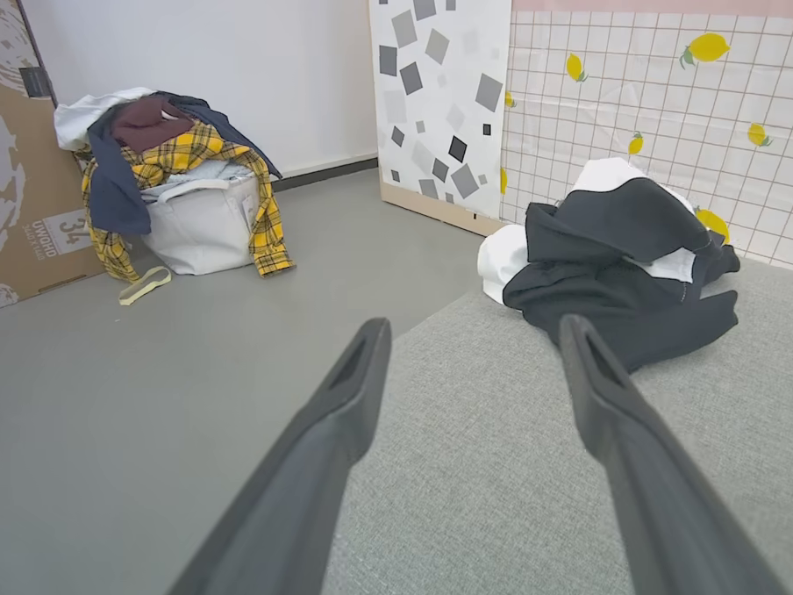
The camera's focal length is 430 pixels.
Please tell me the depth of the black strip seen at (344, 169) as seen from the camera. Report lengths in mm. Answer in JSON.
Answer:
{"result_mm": 1878}
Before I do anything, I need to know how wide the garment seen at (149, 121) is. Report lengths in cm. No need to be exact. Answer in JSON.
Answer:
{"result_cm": 15}
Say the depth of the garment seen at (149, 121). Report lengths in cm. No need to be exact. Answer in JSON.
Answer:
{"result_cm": 98}
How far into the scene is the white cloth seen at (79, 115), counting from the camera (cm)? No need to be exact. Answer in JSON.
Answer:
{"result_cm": 94}
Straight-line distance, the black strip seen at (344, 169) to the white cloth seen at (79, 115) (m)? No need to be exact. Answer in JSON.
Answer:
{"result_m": 1.02}
